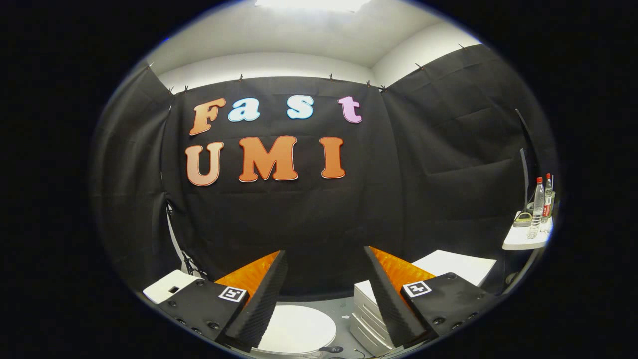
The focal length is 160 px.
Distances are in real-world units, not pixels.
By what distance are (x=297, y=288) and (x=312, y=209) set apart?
3.128ft

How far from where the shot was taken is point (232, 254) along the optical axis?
42.64 inches

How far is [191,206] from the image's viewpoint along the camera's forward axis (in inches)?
38.60

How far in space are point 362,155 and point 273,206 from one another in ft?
2.67

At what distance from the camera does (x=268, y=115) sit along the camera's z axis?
1070 mm

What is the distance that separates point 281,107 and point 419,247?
5.799 feet

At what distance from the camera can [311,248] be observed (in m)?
1.17

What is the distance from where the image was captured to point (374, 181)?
1251 mm

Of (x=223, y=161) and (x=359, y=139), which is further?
(x=359, y=139)

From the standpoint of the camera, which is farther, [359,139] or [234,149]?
[359,139]

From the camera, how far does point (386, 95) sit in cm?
135.1

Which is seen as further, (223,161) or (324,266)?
(324,266)

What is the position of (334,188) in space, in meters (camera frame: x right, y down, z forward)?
(0.082, 0.047, 1.187)

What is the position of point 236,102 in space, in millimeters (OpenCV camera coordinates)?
(-700, -736, 983)

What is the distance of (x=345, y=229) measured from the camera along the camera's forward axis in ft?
3.94

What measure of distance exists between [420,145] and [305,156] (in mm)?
923

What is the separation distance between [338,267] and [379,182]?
0.92 meters

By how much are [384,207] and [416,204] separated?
0.29 m

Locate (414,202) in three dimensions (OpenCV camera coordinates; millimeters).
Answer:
(768, 189, 1195)

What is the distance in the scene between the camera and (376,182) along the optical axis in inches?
49.36

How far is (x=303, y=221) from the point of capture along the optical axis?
3.750 ft
